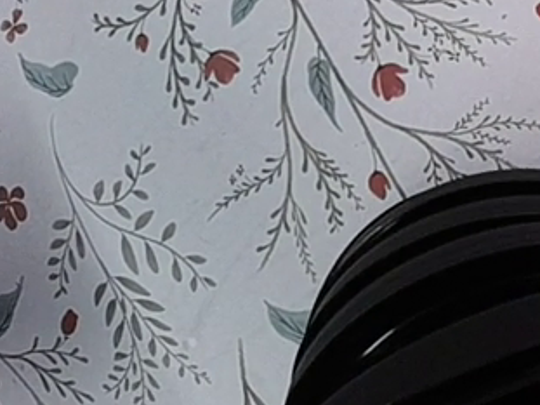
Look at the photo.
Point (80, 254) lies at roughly 20cm from the camera.
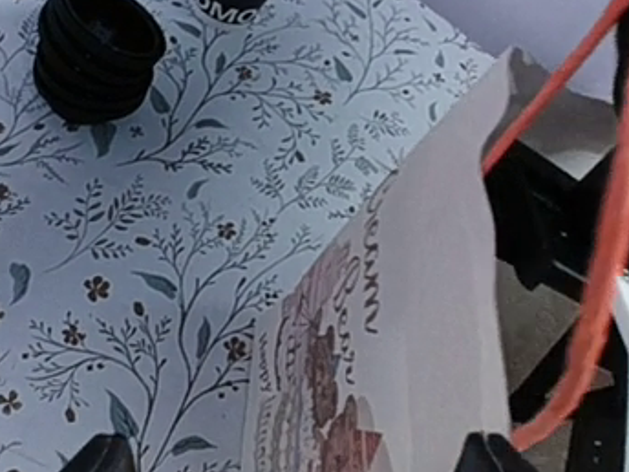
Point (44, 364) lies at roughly 34cm from the camera.
